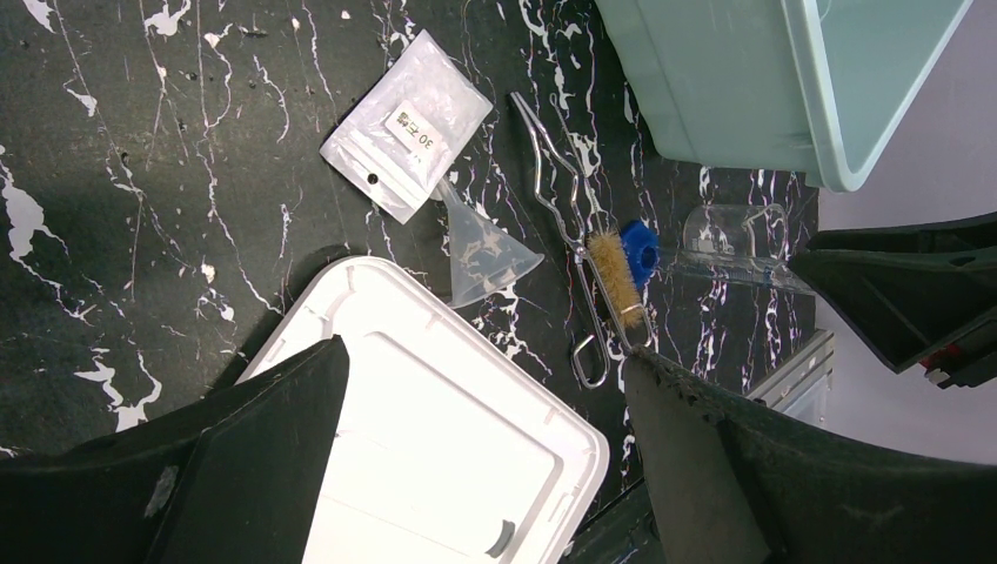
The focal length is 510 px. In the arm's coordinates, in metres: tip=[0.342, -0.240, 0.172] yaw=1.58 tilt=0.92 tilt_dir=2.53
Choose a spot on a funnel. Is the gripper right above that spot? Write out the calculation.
Funnel: pixel (493, 261)
Going straight down, the gripper lands at: (318, 283)
Error right in the picture ≈ 0.117 m
Error up in the picture ≈ 0.002 m
Picture right, in the arm's axes = (cos(yaw), sin(yaw)) = (cos(1.58), sin(1.58)) = (-0.009, 1.000)
Picture up, in the arm's axes = (-sin(yaw), cos(yaw)) = (-1.000, -0.009)
Move = error right × picture right + error up × picture up = 0.117 × (-0.009, 1.000) + 0.002 × (-1.000, -0.009) = (-0.003, 0.117) m
New position = tip + move = (0.342, -0.240) + (-0.003, 0.117) = (0.339, -0.123) m
Length of the move = √((-0.003)² + 0.117²) = 0.117 m
Lined up (within 0.02 m)? 0.117 ≥ 0.02, so no
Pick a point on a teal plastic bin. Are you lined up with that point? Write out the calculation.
Teal plastic bin: pixel (777, 82)
Going straight down, the gripper lands at: (318, 283)
Error right in the picture ≈ 0.227 m
Error up in the picture ≈ 0.108 m
Picture right, in the arm's axes = (cos(yaw), sin(yaw)) = (cos(1.58), sin(1.58)) = (-0.009, 1.000)
Picture up, in the arm's axes = (-sin(yaw), cos(yaw)) = (-1.000, -0.009)
Move = error right × picture right + error up × picture up = 0.227 × (-0.009, 1.000) + 0.108 × (-1.000, -0.009) = (-0.110, 0.226) m
New position = tip + move = (0.342, -0.240) + (-0.110, 0.226) = (0.232, -0.014) m
Length of the move = √((-0.110)² + 0.226²) = 0.251 m
Lined up (within 0.02 m)? 0.251 ≥ 0.02, so no
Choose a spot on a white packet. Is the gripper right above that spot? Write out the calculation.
White packet: pixel (393, 147)
Going straight down, the gripper lands at: (318, 283)
Error right in the picture ≈ 0.045 m
Error up in the picture ≈ 0.070 m
Picture right, in the arm's axes = (cos(yaw), sin(yaw)) = (cos(1.58), sin(1.58)) = (-0.009, 1.000)
Picture up, in the arm's axes = (-sin(yaw), cos(yaw)) = (-1.000, -0.009)
Move = error right × picture right + error up × picture up = 0.045 × (-0.009, 1.000) + 0.070 × (-1.000, -0.009) = (-0.070, 0.044) m
New position = tip + move = (0.342, -0.240) + (-0.070, 0.044) = (0.272, -0.196) m
Length of the move = √((-0.070)² + 0.044²) = 0.083 m
Lined up (within 0.02 m)? 0.083 ≥ 0.02, so no
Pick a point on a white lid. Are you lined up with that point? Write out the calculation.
White lid: pixel (468, 461)
Going straight down, the gripper lands at: (318, 283)
Error right in the picture ≈ 0.100 m
Error up in the picture ≈ -0.135 m
Picture right, in the arm's axes = (cos(yaw), sin(yaw)) = (cos(1.58), sin(1.58)) = (-0.009, 1.000)
Picture up, in the arm's axes = (-sin(yaw), cos(yaw)) = (-1.000, -0.009)
Move = error right × picture right + error up × picture up = 0.100 × (-0.009, 1.000) + (-0.135) × (-1.000, -0.009) = (0.134, 0.101) m
New position = tip + move = (0.342, -0.240) + (0.134, 0.101) = (0.476, -0.139) m
Length of the move = √(0.134² + 0.101²) = 0.168 m
Lined up (within 0.02 m)? 0.168 ≥ 0.02, so no
